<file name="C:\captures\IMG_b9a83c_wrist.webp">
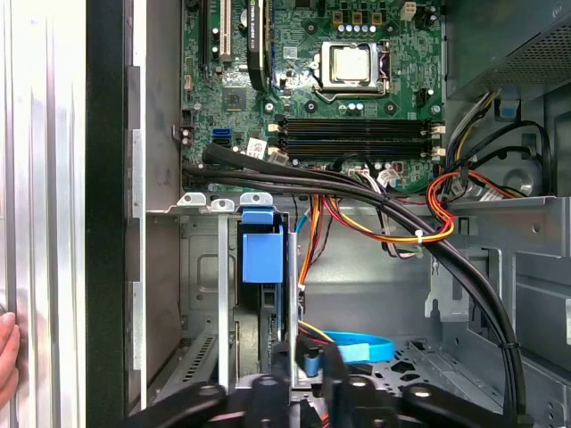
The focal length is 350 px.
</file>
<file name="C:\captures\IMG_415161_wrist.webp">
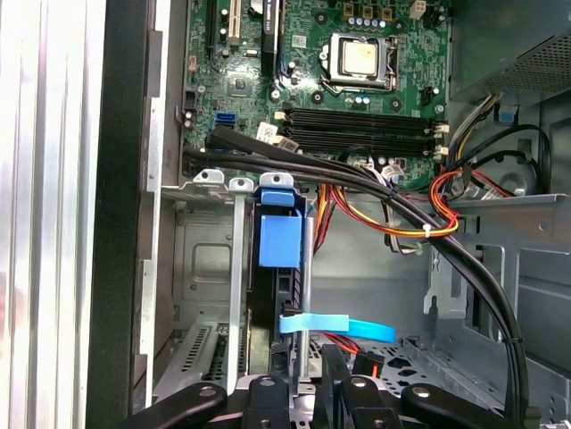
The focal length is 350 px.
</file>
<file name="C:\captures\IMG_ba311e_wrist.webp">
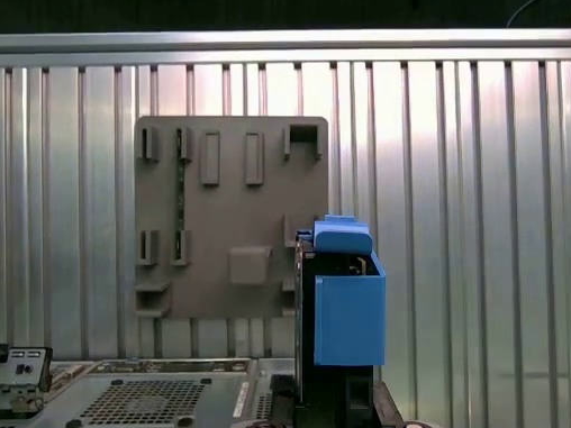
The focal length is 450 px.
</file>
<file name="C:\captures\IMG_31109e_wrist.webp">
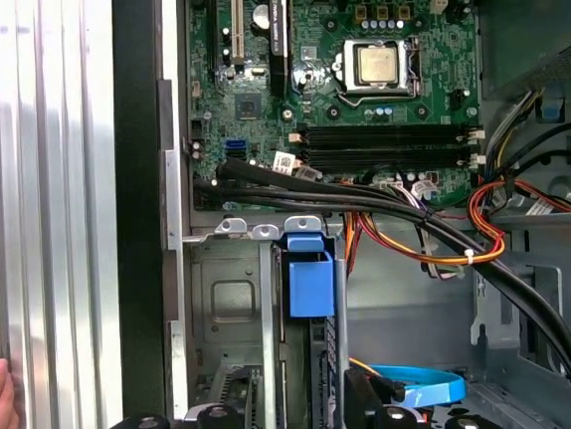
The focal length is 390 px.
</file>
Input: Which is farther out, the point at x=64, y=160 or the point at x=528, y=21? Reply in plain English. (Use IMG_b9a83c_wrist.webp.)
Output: I'd go with the point at x=64, y=160.
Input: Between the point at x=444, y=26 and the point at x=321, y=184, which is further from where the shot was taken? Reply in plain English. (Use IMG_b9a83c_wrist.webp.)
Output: The point at x=444, y=26.
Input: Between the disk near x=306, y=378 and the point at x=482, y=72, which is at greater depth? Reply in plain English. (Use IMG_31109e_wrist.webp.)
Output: That's the point at x=482, y=72.
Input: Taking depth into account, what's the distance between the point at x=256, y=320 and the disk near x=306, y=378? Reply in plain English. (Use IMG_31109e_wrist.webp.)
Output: Best guess: 150 mm.
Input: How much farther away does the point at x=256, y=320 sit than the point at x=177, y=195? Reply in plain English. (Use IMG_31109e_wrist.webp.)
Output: The point at x=256, y=320 is farther by 159 mm.
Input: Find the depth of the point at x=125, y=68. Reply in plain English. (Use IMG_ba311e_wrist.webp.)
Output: The camera is 490 mm from the point at x=125, y=68.
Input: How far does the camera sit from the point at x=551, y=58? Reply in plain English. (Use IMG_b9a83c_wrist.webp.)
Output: About 258 mm.
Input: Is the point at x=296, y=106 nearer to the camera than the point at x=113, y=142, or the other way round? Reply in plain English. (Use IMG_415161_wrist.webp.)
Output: The point at x=113, y=142, by the look of it.
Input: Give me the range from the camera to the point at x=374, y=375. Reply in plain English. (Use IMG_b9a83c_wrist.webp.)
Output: The depth is 288 mm.
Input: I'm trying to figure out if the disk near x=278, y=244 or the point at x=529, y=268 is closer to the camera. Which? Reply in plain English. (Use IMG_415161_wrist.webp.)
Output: That's the disk near x=278, y=244.
